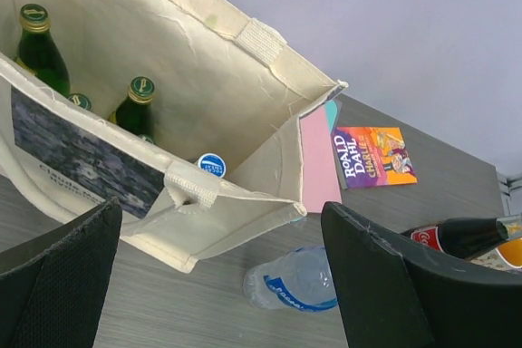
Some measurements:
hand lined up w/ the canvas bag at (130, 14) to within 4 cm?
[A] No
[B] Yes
A
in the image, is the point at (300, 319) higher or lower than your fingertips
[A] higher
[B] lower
B
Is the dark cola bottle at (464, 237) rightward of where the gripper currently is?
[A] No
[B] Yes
B
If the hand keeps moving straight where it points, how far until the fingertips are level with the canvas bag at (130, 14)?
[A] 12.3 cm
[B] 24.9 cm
B
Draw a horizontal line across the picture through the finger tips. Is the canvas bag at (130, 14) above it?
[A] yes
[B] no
A
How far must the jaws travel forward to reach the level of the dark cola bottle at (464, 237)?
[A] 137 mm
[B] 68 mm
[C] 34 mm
A
